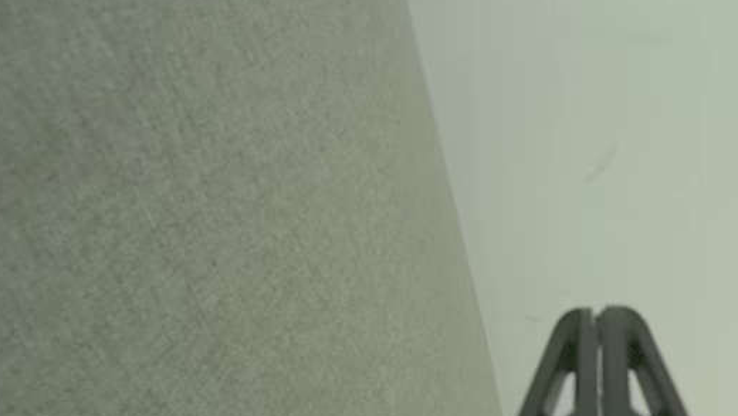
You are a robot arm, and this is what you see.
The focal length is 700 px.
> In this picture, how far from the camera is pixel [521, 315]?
approx. 69.0 cm
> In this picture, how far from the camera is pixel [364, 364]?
approx. 27.3 cm
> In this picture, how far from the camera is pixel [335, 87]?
approx. 28.3 cm
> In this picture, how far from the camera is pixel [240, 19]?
approx. 23.2 cm
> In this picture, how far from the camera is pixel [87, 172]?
approx. 17.4 cm
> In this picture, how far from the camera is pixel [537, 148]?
approx. 60.9 cm
